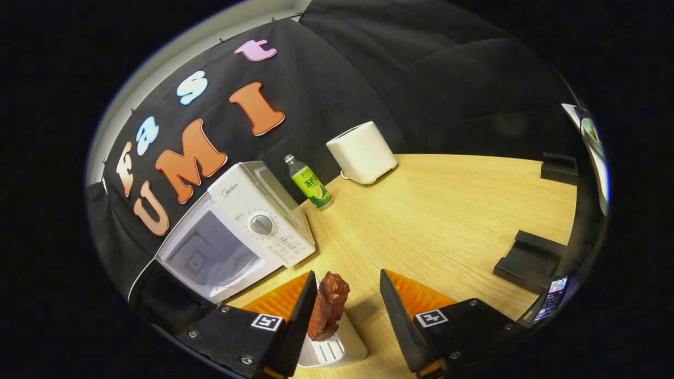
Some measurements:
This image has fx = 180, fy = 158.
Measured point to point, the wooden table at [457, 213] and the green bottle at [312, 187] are 38 centimetres apart.
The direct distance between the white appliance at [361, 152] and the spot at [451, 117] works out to 50 centimetres.
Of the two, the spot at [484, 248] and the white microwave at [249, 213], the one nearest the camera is the spot at [484, 248].
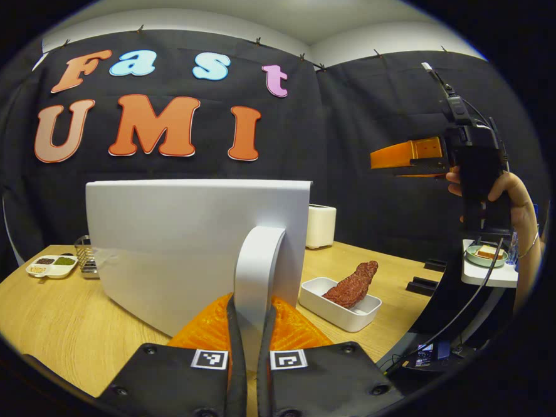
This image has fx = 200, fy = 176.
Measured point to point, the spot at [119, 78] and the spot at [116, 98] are 14 centimetres apart.
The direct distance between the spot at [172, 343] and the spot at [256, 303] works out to 6 centimetres.
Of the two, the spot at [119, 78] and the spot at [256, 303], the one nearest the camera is the spot at [256, 303].
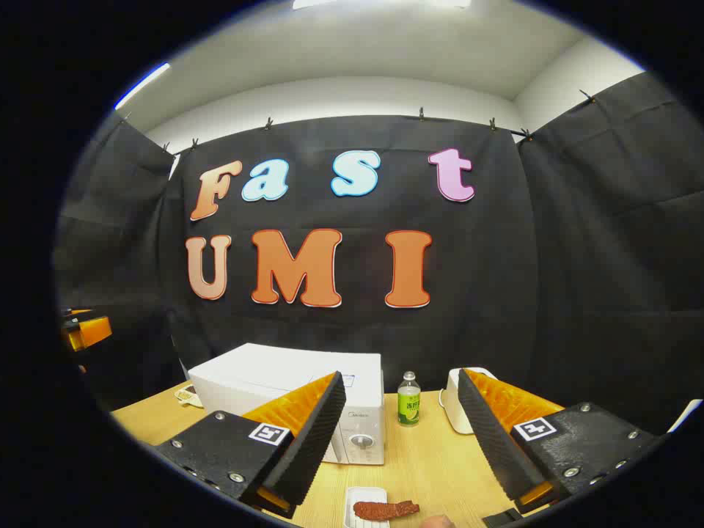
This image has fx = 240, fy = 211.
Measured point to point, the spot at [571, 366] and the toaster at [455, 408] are 51 centimetres apart.
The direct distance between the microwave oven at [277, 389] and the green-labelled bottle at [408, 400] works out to 34 centimetres.
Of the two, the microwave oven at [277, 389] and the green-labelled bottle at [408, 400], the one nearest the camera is the microwave oven.
